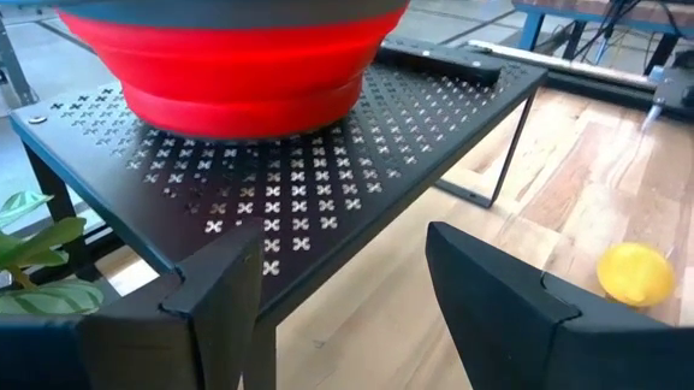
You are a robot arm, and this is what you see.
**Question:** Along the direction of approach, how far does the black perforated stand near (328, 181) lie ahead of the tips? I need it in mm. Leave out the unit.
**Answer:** 78

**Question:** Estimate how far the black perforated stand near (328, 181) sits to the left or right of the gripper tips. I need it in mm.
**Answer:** 2 to the left

